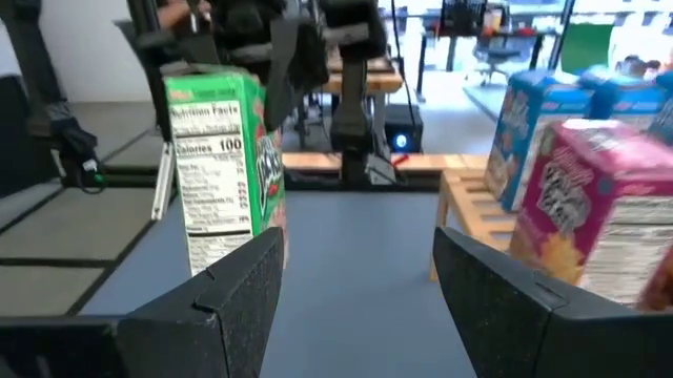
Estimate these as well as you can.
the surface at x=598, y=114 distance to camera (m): 0.292
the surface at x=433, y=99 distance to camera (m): 4.107
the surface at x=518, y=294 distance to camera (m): 0.067
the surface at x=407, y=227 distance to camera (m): 0.603
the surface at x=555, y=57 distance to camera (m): 4.155
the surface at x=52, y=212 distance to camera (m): 2.183
